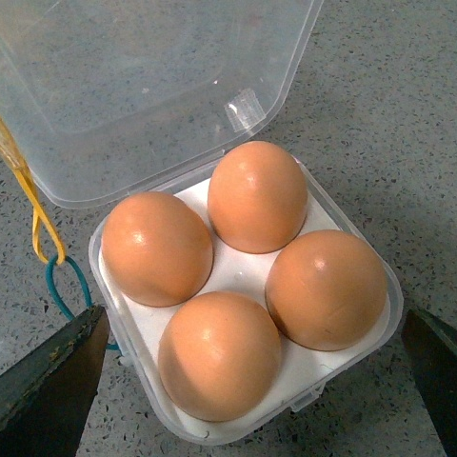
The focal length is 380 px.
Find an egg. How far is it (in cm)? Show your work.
Pixel: (326, 285)
Opposite edges: (299, 344), (353, 235)
Size in the image = √((353 − 299)² + (344 − 235)²) = 122 px
True size ≈ 4.1 cm
Distance = focal length × true size ÷ size in the image = 380 × 4.1 ÷ 122 = 12.8 cm
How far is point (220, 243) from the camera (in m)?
0.156
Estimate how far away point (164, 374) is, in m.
0.120
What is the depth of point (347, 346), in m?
0.126
